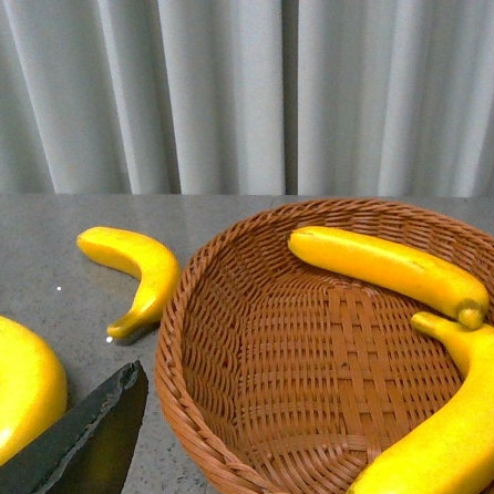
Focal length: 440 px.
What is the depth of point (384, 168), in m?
0.64
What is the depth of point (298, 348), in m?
0.33
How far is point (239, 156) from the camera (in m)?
0.65
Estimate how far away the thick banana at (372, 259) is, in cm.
37.2
